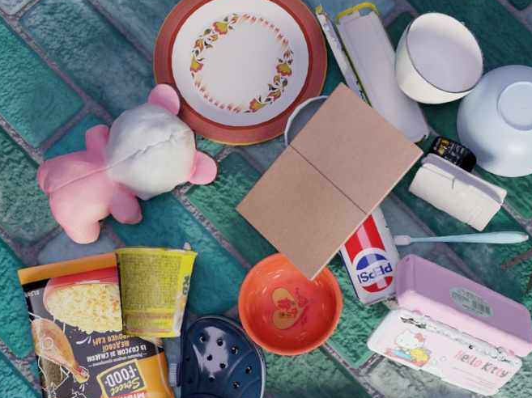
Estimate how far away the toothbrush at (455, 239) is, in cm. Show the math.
Edge pixels: (393, 239), (528, 237)
Real size across the line of sight ≈ 17.8 cm
Apparent size = √((528 − 393)² + (239 − 237)²) = 135 px
Focal length ≈ 740 px
Distance = focal length × real size ÷ apparent size = 740 × 17.8 ÷ 135 = 97.6 cm
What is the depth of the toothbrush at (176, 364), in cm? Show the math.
Edge pixels: (188, 242), (172, 386)
Real size across the line of sight ≈ 18.6 cm
Apparent size = √((188 − 172)² + (386 − 242)²) = 145 px
Distance = focal length × real size ÷ apparent size = 740 × 18.6 ÷ 145 = 94.9 cm
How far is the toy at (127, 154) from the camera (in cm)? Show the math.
Edge pixels: (50, 209), (191, 129)
Real size across the line of sight ≈ 20.6 cm
Apparent size = √((191 − 50)² + (209 − 129)²) = 162 px
Distance = focal length × real size ÷ apparent size = 740 × 20.6 ÷ 162 = 94.1 cm
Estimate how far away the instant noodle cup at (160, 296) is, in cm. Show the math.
Edge pixels: (155, 247), (155, 337)
Real size across the line of sight ≈ 11.1 cm
Apparent size = 337 − 247 = 90 px
Distance = focal length × real size ÷ apparent size = 740 × 11.1 ÷ 90 = 91.3 cm
